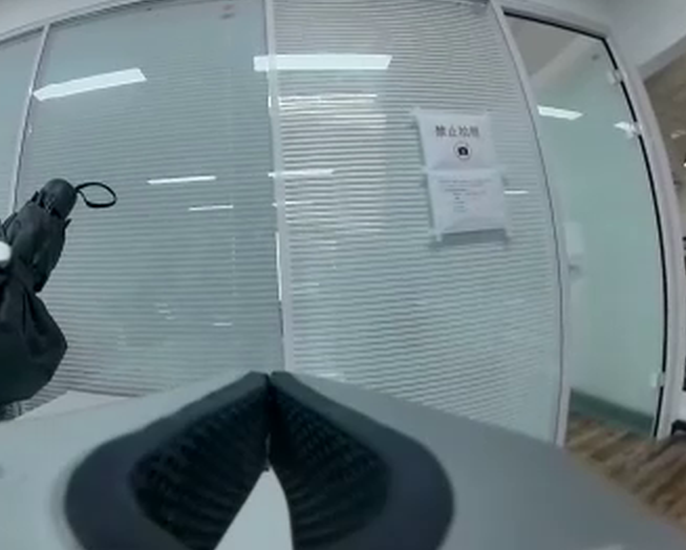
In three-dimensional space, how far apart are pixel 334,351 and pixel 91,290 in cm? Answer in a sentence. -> A string stretched from pixel 334,351 to pixel 91,290 would measure 89.0 cm.
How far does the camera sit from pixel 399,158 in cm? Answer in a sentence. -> The camera is separated from pixel 399,158 by 112.3 cm.
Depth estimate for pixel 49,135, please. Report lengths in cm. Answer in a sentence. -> Seen from the camera, pixel 49,135 lies at a depth of 84.1 cm.
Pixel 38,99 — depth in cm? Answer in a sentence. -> The estimated depth of pixel 38,99 from the camera is 81.8 cm.
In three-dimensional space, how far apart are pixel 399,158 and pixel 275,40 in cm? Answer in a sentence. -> The straight-line distance between pixel 399,158 and pixel 275,40 is 68.5 cm.
